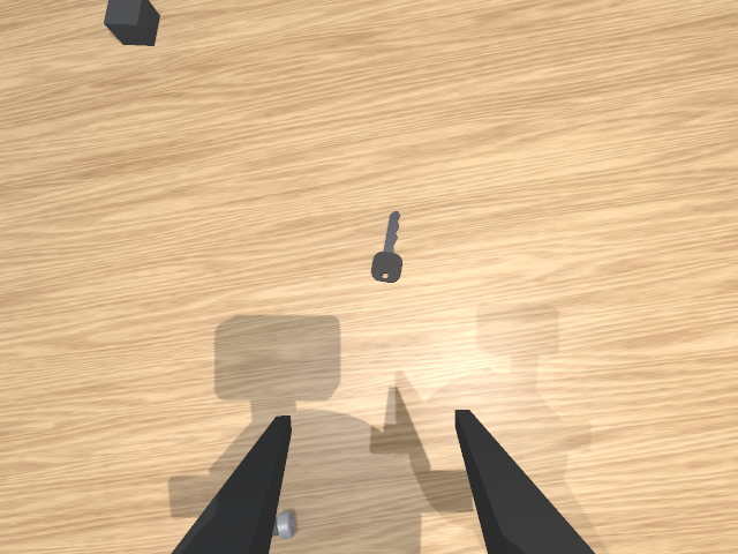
* **vertical error from the tool axis to the bolt, wrist view (cm; use signs: + is up):** -15.2
* **TCP correction for the cube (cm; positive means right and up):** -16.7, 15.0
* **the cube forward offset from the fingertips along the approach axis (cm):** 28.5
* **the key along-axis distance ahead of gripper (cm):** 21.0
